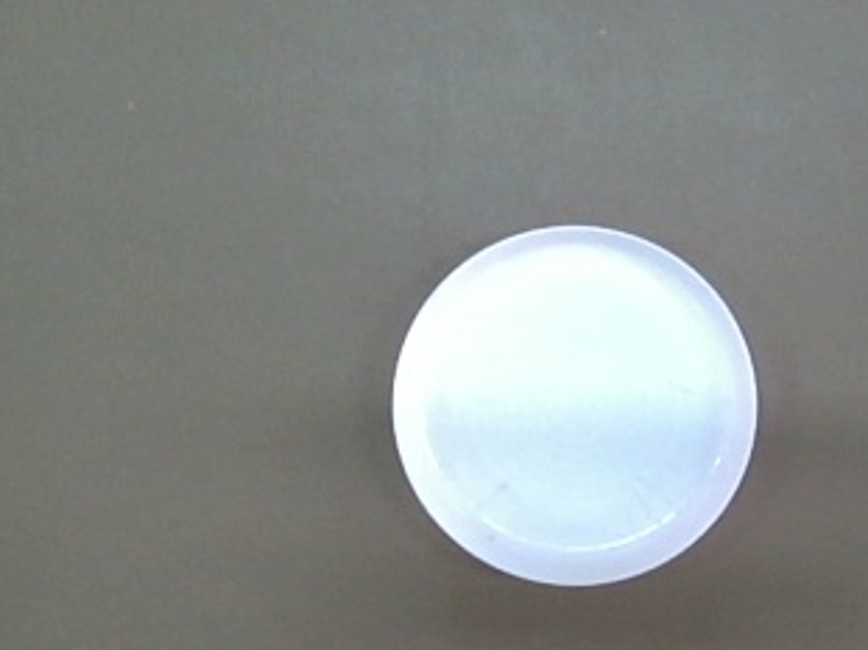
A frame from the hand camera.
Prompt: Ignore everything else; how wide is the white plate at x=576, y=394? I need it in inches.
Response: Close to 7.2 inches.

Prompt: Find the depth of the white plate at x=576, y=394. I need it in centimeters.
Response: The white plate at x=576, y=394 sits about 56.0 centimeters away.

